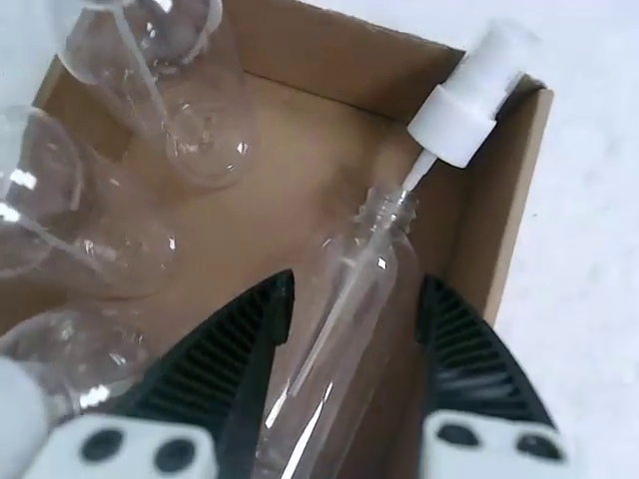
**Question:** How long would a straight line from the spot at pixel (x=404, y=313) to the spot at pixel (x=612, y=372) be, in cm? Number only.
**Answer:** 8.9

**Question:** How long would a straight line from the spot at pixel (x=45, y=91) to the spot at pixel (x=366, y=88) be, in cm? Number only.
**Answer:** 12.0

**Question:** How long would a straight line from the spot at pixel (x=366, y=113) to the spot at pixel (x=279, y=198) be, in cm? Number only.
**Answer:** 5.7

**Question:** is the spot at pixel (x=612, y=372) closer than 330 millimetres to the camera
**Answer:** Yes

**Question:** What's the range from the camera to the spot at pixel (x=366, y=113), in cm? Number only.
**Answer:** 20.8

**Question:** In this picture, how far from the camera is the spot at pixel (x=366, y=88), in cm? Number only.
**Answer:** 19.1

